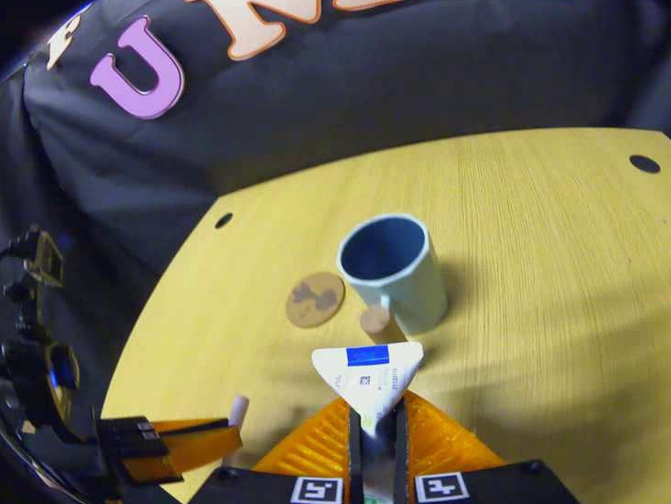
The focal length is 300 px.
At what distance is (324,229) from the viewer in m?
0.44

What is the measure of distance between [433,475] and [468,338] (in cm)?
19.1

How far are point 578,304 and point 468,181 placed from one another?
9.54 inches

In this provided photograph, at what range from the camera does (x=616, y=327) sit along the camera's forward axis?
0.496 ft

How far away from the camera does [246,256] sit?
49.2cm

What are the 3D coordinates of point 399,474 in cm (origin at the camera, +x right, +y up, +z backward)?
(1.7, -7.6, -6.3)

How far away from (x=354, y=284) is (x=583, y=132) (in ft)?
1.67

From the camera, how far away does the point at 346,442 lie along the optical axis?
3.30 inches

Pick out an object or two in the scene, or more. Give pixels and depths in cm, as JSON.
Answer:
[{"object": "toothpaste", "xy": [367, 377], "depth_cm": 11.4}]

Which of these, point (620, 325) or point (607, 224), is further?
point (607, 224)

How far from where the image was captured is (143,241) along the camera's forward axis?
834mm

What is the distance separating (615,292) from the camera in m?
0.17

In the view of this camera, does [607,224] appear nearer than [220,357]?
Yes

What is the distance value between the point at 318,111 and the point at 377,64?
15.1 cm

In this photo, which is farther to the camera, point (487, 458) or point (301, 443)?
point (301, 443)

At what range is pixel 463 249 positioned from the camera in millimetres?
292

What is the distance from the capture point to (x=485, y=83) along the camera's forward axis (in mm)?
362

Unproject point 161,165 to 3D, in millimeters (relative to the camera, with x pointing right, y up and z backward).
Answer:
(-472, 266, -659)
